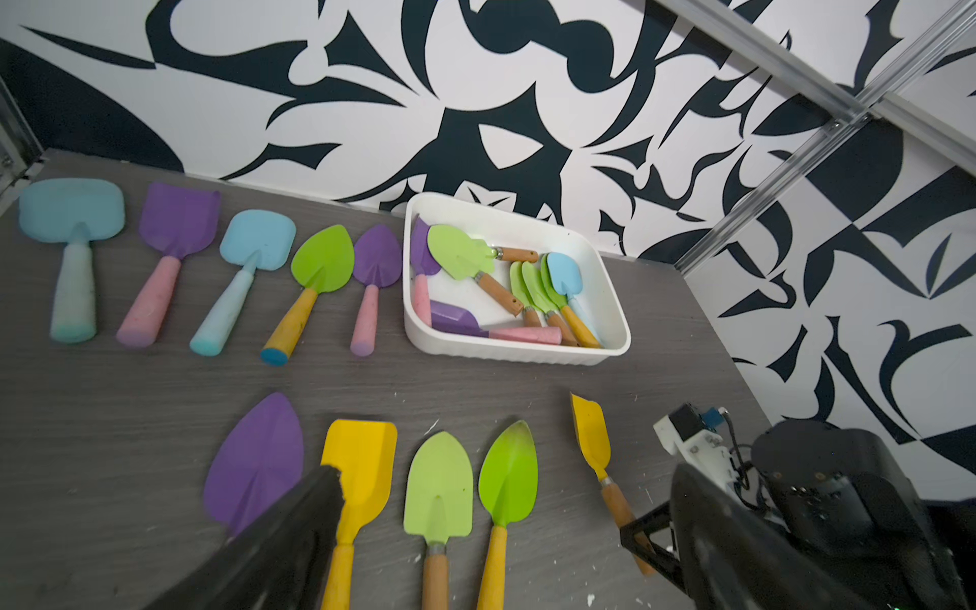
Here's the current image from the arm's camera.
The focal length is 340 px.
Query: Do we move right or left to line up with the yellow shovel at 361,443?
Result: left
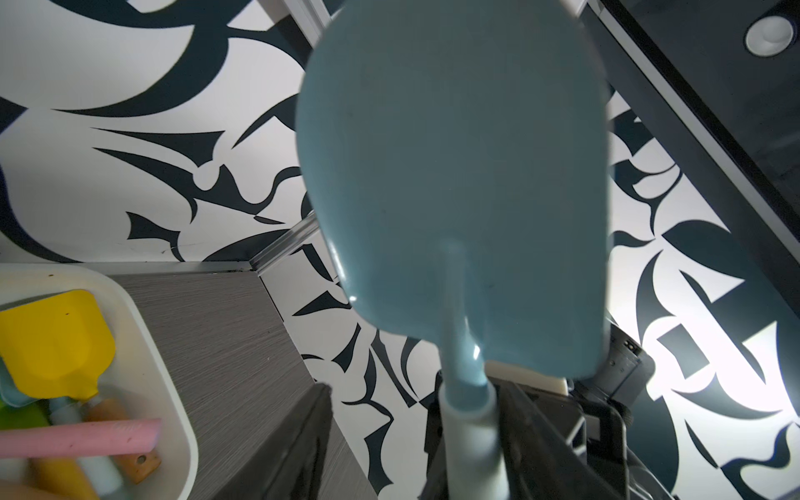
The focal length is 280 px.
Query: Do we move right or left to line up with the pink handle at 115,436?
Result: left
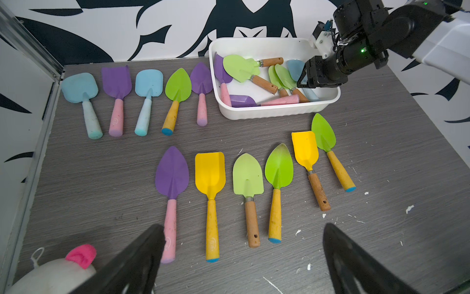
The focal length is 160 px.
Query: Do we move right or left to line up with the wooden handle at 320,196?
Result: right
